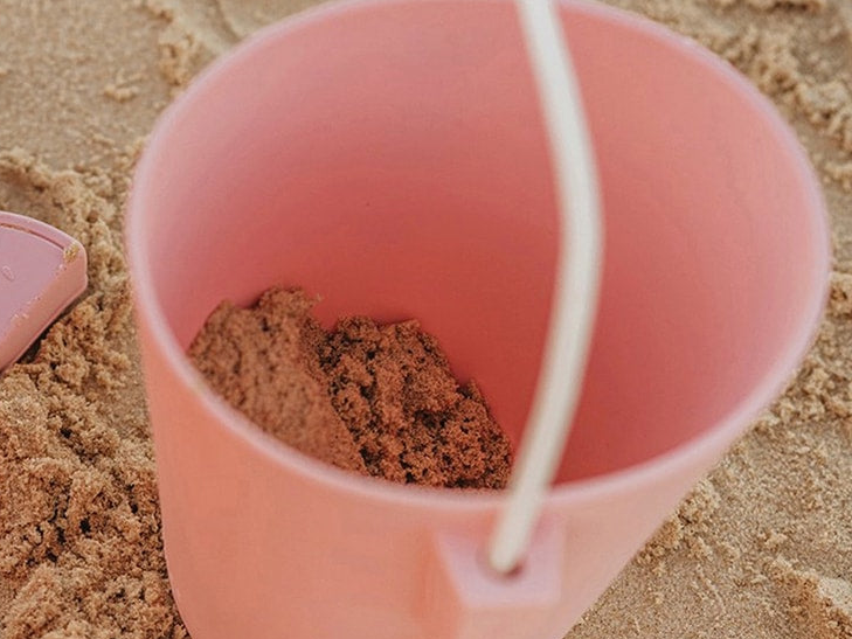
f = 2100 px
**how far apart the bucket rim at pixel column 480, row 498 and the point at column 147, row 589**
16.4 centimeters

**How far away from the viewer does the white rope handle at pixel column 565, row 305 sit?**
44.3 centimeters

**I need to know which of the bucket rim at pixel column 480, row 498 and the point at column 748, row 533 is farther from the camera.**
the point at column 748, row 533

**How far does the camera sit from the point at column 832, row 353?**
68.0 centimeters

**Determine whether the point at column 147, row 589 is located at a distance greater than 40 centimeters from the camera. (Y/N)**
Y

